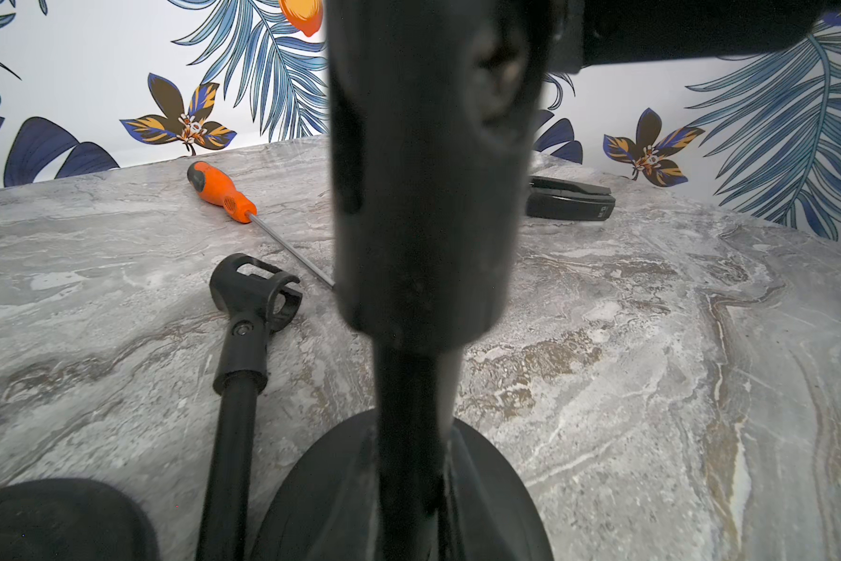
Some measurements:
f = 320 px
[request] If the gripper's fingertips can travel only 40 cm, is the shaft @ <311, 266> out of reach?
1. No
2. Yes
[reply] 1
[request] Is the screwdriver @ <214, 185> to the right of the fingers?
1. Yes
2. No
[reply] 2
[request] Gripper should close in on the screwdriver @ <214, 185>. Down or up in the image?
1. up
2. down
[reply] 1
